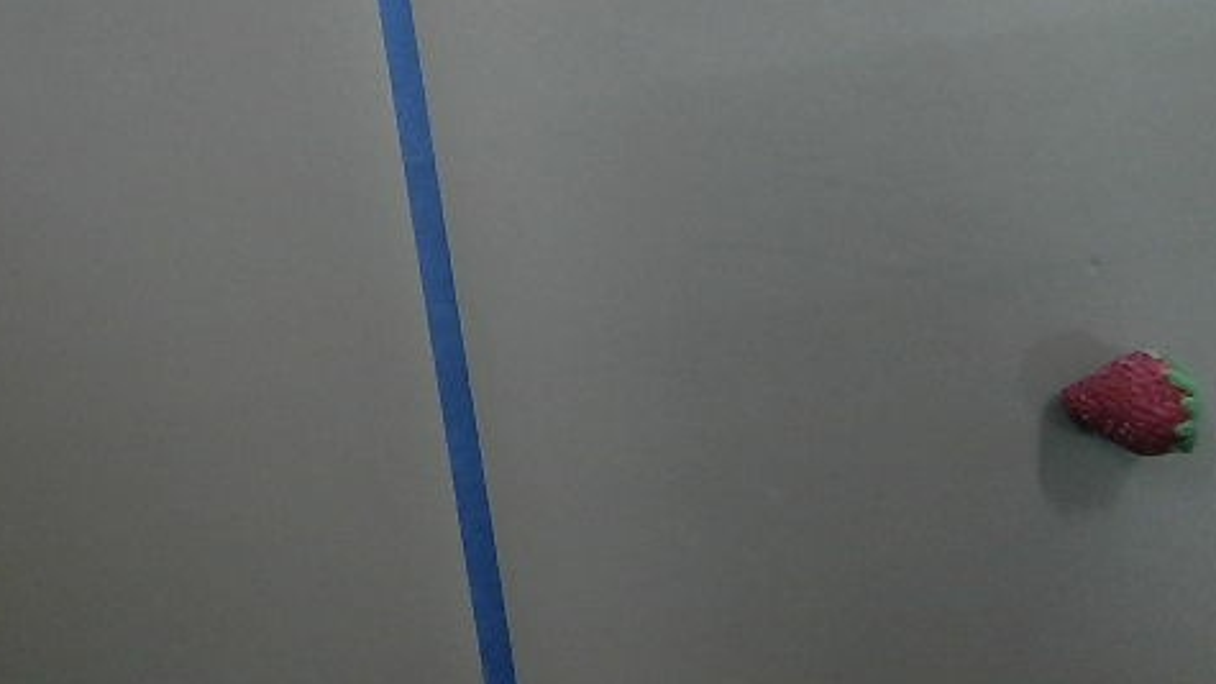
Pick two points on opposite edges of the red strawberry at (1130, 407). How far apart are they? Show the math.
True span: about 2.8 cm
Opposite edges: (1130, 354), (1130, 449)
Span in the image = 449 - 354 = 95 px
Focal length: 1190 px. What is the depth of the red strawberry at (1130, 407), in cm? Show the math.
Distance from the camera = focal length * true span / span in the image = 1190 * 2.8 / 95 = 35.1 cm
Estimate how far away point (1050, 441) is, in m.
0.375
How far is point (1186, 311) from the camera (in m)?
0.378
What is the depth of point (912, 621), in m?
0.371
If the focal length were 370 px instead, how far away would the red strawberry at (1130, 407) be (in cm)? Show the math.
Distance from the camera = focal length * true span / span in the image = 370 * 2.8 / 95 = 10.9 cm
